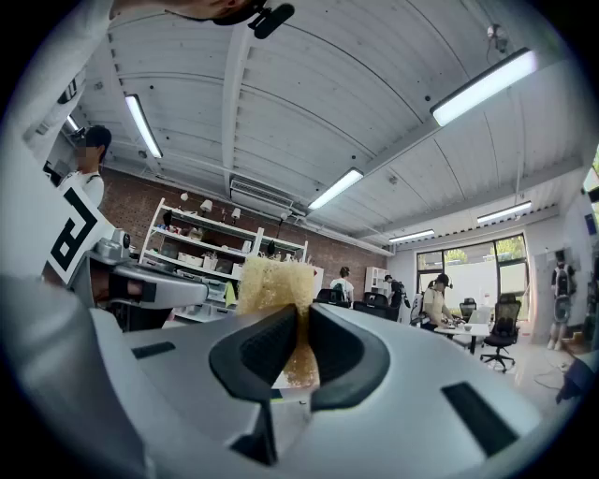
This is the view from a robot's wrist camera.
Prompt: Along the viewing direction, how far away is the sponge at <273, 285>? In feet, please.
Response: 0.3

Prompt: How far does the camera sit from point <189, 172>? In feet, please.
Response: 8.1

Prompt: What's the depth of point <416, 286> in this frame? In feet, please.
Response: 11.9

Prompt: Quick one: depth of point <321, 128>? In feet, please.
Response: 4.6

